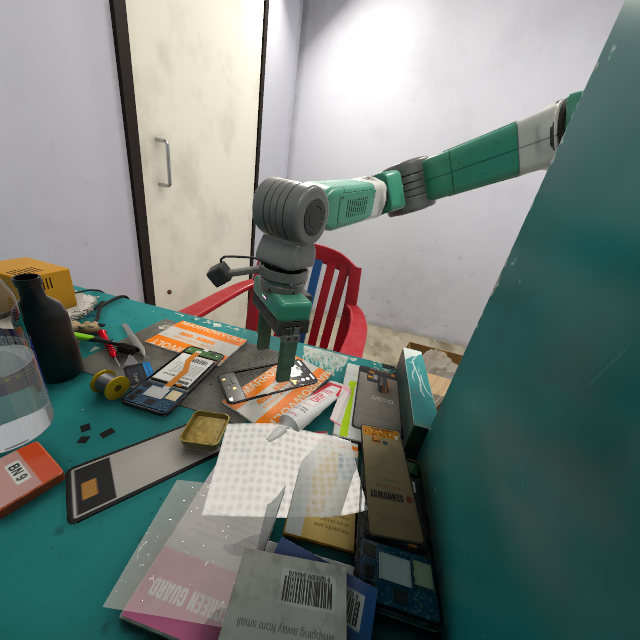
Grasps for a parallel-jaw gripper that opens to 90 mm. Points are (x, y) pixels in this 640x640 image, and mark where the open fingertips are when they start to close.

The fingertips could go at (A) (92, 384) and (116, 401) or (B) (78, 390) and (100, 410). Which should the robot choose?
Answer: A

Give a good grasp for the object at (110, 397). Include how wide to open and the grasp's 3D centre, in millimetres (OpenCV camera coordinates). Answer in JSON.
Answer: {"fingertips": [[87, 384], [125, 399]], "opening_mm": 69, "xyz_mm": [-295, 99, 377]}

